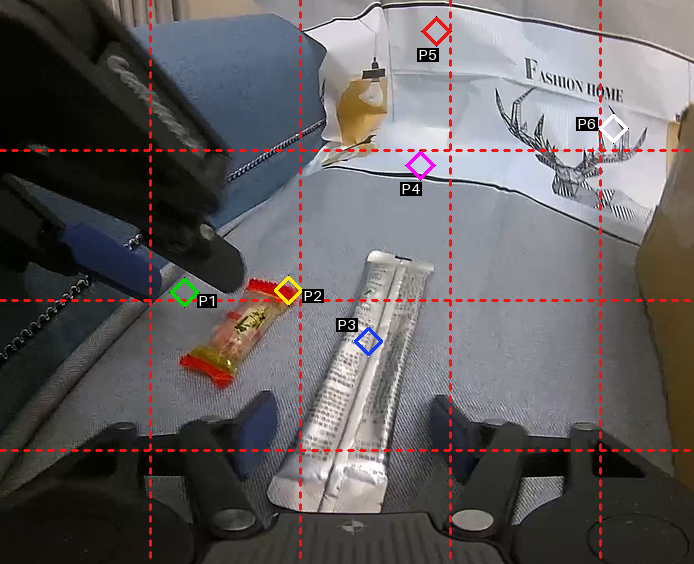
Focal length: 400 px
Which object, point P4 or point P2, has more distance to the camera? point P4
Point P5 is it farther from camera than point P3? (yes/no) yes
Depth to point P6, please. 14.6 in
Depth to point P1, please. 9.1 in
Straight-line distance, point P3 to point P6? 15.9 in
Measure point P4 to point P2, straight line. 7.6 in
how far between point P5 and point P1 15.5 in
